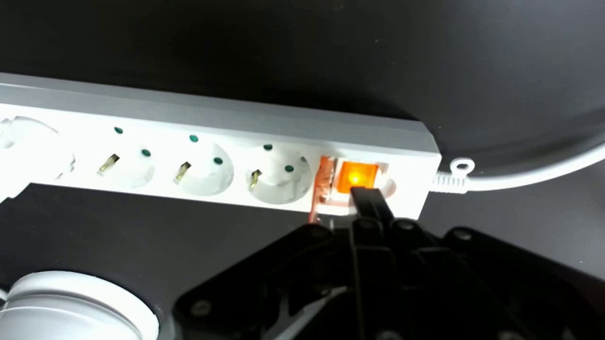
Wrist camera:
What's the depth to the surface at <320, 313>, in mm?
around 88 mm
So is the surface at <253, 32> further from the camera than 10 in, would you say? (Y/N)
N
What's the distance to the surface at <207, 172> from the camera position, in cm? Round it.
around 20 cm
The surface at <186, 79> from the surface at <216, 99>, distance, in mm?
around 20 mm
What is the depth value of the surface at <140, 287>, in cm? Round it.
around 31 cm
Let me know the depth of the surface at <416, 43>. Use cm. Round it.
around 18 cm
